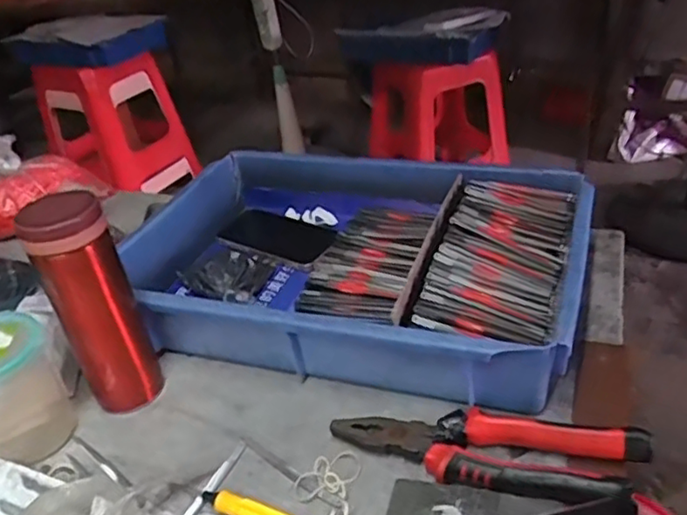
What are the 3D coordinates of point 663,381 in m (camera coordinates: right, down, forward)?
(0.637, 0.246, 1.253)

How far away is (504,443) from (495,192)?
28.4 cm

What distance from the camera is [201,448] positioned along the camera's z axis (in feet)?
1.70

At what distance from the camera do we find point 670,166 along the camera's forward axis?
2.27 m

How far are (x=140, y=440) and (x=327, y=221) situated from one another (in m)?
0.36

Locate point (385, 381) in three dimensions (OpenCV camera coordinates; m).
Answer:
(0.035, 0.103, 0.534)

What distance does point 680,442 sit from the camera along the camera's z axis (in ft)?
3.90

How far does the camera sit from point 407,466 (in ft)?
1.56

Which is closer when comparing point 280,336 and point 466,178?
point 280,336

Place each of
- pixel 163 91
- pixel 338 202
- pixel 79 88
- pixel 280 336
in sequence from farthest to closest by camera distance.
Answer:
pixel 163 91 → pixel 79 88 → pixel 338 202 → pixel 280 336

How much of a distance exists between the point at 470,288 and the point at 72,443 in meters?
0.35

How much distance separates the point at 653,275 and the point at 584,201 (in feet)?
4.22

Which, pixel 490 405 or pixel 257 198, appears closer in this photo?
pixel 490 405

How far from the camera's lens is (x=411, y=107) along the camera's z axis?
2.24 metres

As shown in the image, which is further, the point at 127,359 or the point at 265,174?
the point at 265,174

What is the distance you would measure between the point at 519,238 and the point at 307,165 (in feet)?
0.93

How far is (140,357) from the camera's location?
567 millimetres

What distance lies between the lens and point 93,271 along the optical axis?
50.5 centimetres

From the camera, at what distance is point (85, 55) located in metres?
2.02

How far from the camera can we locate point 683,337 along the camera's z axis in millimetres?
1555

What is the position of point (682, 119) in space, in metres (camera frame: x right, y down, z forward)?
(1.235, -0.504, 2.294)

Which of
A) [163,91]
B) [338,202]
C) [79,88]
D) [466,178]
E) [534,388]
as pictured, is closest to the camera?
[534,388]

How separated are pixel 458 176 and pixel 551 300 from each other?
0.21 metres
